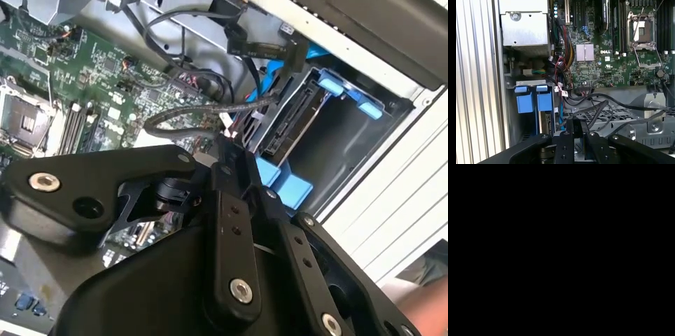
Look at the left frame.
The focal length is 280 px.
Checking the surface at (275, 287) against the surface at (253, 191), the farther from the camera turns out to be the surface at (253, 191).
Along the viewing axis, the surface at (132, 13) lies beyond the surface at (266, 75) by 0.07 metres.
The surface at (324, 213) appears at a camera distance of 0.21 metres.
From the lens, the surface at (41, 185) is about 0.07 metres away.
